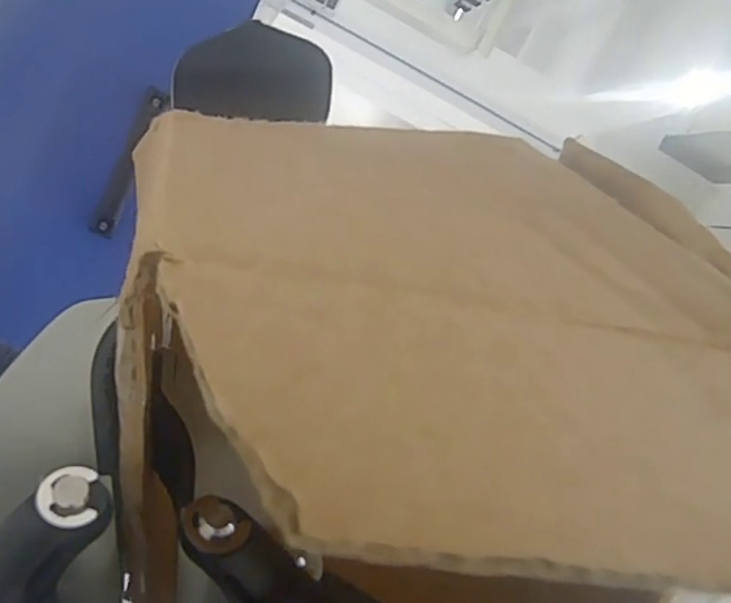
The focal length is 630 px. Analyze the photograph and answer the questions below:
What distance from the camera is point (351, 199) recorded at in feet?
0.419

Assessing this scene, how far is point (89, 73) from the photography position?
0.528 metres

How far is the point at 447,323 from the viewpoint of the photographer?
0.105 metres

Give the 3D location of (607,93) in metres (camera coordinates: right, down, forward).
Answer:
(2.014, -1.780, 6.385)

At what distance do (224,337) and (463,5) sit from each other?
717.1 centimetres

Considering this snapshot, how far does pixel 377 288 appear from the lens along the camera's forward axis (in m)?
0.107

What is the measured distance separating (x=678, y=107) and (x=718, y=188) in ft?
3.005

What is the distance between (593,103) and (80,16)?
6.481m

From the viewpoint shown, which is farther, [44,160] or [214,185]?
[44,160]

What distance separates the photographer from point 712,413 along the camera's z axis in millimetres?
106

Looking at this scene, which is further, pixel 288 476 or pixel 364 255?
pixel 364 255

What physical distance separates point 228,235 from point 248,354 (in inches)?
1.16

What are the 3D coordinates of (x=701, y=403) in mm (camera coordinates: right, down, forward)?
(48, 15, 108)

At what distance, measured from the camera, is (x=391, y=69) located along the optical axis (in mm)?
6235

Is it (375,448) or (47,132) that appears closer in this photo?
(375,448)

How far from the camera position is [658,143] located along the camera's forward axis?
6.129 meters

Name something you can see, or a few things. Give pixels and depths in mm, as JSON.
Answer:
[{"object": "carton", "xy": [455, 352], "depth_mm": 100}]

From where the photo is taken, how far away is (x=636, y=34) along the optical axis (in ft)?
20.411
